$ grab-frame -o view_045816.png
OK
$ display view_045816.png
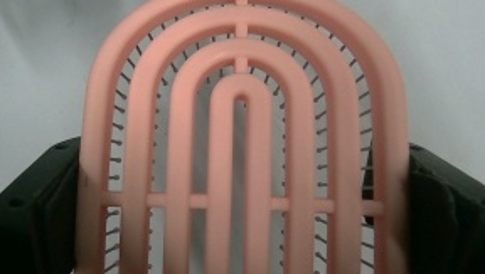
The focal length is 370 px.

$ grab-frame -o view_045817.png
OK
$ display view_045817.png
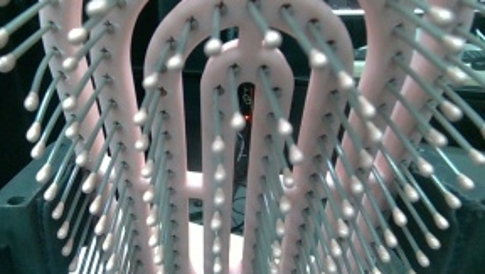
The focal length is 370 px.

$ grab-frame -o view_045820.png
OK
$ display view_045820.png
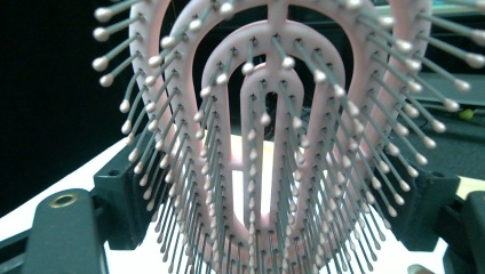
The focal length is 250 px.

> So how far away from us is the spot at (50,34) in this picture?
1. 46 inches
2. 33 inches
2
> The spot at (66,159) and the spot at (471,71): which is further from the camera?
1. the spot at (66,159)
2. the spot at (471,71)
2
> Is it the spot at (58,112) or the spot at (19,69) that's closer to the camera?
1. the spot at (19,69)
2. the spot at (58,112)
1
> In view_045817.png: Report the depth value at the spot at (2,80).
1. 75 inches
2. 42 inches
2
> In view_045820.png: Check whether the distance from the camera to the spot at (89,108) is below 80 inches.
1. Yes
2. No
1
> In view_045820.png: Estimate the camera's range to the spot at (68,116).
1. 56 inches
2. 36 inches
2
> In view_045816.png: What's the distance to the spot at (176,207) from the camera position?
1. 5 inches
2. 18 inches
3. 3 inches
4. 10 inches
3
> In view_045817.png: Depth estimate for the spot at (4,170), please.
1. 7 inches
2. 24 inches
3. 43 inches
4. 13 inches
3
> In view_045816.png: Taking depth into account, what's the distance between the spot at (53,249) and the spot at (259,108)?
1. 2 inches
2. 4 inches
1
